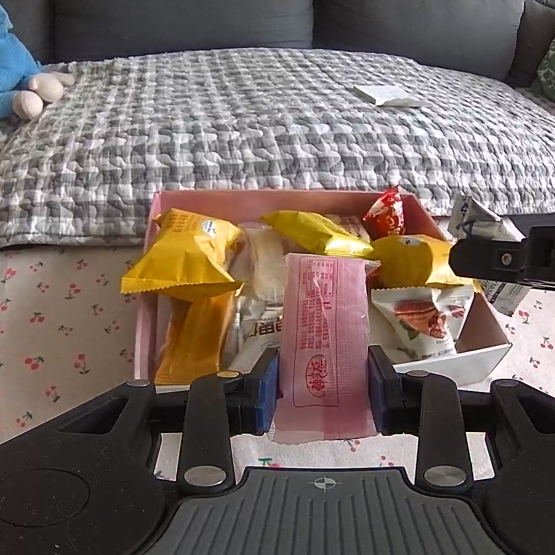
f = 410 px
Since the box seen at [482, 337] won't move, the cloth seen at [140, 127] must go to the right in the image to meet it.
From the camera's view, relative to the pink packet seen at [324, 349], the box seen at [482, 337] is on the right.
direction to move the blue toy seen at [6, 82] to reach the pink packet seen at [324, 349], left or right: right
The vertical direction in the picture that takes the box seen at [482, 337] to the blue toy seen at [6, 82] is up.
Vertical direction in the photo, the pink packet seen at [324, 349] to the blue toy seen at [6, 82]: up.
